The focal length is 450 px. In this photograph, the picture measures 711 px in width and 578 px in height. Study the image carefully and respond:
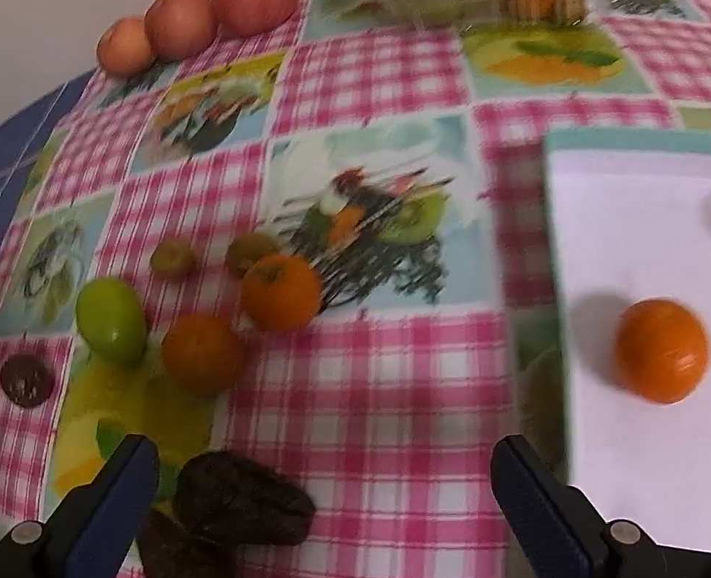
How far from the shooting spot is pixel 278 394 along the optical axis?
189mm

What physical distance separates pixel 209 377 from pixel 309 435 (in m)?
0.05

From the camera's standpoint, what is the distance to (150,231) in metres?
0.26

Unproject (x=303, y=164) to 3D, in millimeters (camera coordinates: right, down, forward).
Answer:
(-29, -72, 249)

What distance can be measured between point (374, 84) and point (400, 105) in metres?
0.03

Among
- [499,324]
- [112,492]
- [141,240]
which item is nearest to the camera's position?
[112,492]

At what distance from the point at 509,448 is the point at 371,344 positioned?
0.315 ft

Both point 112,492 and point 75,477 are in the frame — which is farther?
point 75,477

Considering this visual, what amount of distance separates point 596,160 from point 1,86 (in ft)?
2.43

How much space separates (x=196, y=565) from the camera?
13.8cm

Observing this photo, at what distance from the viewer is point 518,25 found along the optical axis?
26.8cm

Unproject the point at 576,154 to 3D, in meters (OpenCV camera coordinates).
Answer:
(0.105, -0.065, 0.188)

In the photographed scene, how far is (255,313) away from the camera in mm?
184

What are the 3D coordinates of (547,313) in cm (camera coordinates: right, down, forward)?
(8.0, 0.9, 17.5)

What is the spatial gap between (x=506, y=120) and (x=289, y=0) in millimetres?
245

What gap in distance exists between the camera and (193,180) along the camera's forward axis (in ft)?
0.90

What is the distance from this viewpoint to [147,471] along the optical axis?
9.4 cm

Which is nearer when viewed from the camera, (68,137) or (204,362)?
(204,362)

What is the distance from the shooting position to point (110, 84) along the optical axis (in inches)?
16.44

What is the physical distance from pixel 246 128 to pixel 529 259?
0.20 m

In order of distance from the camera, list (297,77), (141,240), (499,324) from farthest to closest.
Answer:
(297,77)
(141,240)
(499,324)

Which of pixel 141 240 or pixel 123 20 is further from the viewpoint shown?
pixel 123 20

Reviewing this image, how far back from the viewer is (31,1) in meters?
0.36
